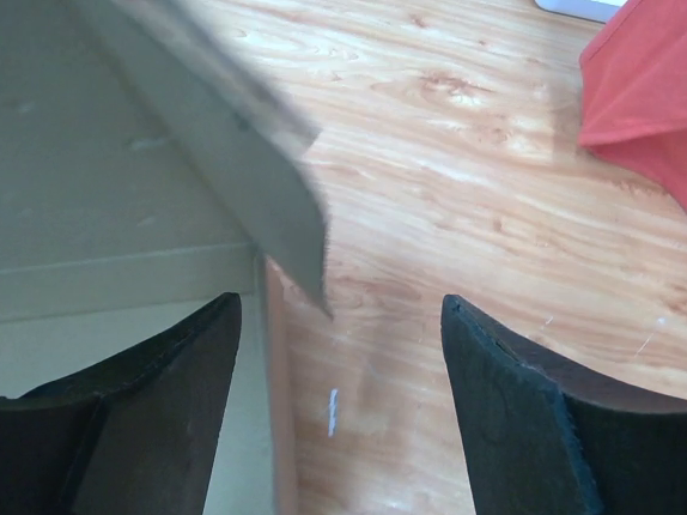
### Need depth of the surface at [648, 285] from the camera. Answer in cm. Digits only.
30.8

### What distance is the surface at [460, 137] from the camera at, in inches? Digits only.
13.6

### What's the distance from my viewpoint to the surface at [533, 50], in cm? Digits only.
38.0

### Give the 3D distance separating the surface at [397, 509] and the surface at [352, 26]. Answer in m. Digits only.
0.355

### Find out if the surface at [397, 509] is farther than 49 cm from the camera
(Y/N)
N

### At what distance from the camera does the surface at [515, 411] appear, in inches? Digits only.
3.4

